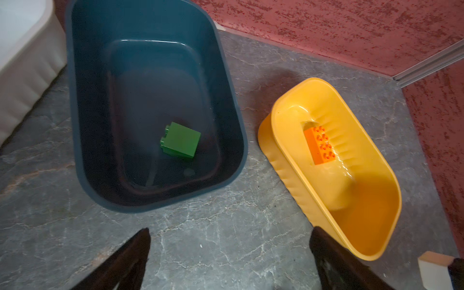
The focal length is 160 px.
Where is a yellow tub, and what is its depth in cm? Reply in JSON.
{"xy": [345, 192], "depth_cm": 31.1}
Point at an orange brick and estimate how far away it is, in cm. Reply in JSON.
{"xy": [319, 146], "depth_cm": 29.3}
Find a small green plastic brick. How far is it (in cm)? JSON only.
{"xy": [179, 141], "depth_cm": 20.2}
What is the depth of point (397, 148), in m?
0.410
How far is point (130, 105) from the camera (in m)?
0.223
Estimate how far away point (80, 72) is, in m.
0.164
